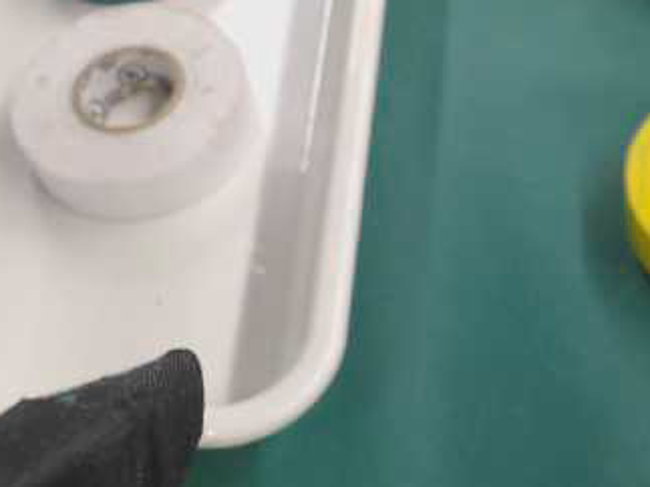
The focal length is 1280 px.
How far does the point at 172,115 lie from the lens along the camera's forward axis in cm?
41.2

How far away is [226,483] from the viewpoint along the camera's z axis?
357mm

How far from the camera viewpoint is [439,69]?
1.423 ft

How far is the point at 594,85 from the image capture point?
419 mm

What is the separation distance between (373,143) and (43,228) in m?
0.110

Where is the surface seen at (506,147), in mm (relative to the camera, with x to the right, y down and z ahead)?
(58, -31, 409)

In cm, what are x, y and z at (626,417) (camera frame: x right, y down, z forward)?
(8.3, 4.8, 34.7)

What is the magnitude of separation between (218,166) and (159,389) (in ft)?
0.879

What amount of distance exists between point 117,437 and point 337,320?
205 millimetres

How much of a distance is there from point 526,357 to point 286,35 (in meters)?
0.155

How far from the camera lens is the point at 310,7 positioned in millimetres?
461

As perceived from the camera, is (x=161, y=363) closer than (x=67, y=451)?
No

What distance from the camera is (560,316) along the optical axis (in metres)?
0.370

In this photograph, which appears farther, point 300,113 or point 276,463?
point 300,113

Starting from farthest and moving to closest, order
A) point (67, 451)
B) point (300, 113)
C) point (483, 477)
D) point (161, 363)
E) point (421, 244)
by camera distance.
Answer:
point (300, 113) → point (421, 244) → point (483, 477) → point (161, 363) → point (67, 451)

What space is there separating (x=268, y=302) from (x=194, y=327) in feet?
0.077

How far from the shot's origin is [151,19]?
1.437 feet

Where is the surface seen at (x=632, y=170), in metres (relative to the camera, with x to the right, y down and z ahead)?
(0.091, -0.022, 0.375)

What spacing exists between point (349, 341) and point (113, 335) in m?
0.072

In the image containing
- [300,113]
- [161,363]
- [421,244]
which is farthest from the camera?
[300,113]

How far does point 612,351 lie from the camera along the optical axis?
0.360 metres

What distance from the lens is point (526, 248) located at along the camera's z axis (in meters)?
0.386
